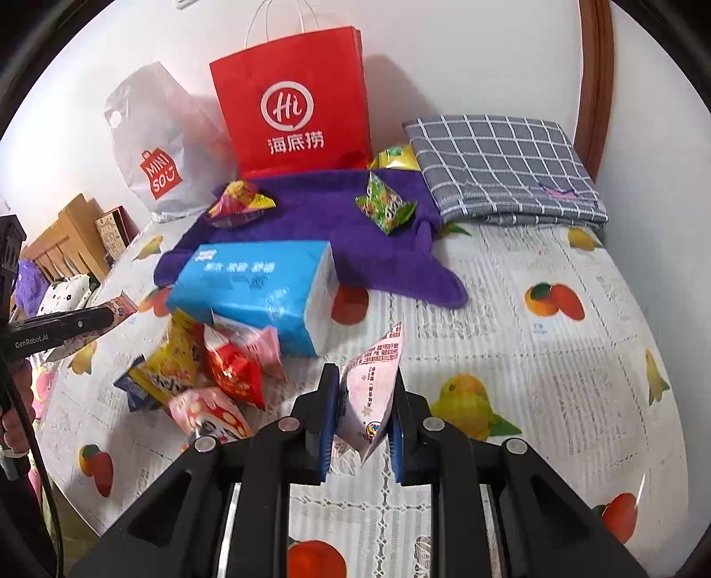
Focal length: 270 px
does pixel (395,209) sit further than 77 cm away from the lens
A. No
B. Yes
A
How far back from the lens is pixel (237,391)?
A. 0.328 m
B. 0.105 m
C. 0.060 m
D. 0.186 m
D
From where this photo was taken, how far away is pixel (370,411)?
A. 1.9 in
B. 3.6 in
B
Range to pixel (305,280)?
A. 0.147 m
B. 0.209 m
B
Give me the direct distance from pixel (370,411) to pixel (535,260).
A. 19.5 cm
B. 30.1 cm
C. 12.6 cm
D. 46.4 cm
B
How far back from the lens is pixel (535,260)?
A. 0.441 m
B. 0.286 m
B
